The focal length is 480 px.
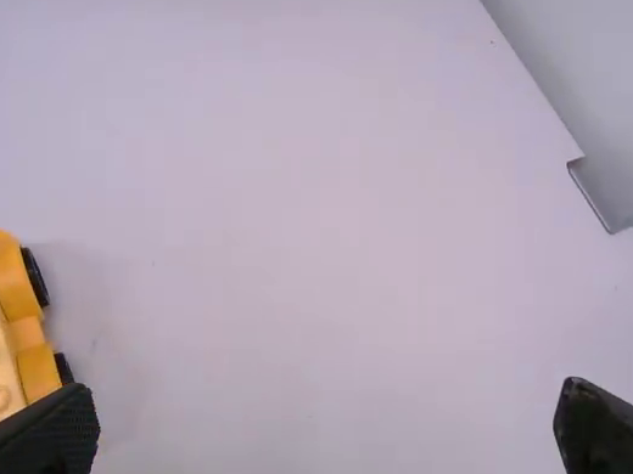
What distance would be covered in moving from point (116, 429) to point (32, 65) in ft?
0.65

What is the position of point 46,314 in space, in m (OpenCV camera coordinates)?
(-0.118, 0.034, 0.210)

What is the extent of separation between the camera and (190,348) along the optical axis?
0.732 ft

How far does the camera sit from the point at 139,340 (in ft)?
0.71

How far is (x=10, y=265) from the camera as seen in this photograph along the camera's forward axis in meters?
0.18

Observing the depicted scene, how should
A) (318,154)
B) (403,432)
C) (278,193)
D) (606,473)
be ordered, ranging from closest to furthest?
(606,473) → (403,432) → (278,193) → (318,154)

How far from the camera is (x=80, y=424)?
0.297 feet

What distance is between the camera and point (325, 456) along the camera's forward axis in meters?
0.22

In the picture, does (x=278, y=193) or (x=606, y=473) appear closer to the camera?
(x=606, y=473)

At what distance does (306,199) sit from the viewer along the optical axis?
278mm

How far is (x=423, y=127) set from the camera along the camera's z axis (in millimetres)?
335

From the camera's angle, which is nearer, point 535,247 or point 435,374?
point 435,374

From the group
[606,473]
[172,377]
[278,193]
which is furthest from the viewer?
[278,193]

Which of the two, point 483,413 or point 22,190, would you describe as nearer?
point 22,190

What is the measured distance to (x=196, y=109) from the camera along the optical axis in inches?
11.01

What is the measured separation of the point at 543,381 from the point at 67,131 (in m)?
0.30

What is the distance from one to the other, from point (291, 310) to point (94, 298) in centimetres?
9.4

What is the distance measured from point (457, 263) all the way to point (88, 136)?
22.2 centimetres

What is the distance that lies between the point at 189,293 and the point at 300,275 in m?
0.06

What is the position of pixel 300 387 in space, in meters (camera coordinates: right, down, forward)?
(-0.008, 0.073, 0.232)

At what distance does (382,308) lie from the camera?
264 millimetres

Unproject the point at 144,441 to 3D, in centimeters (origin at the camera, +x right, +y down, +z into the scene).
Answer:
(-7.3, 8.6, 20.1)

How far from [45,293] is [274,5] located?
0.816 ft
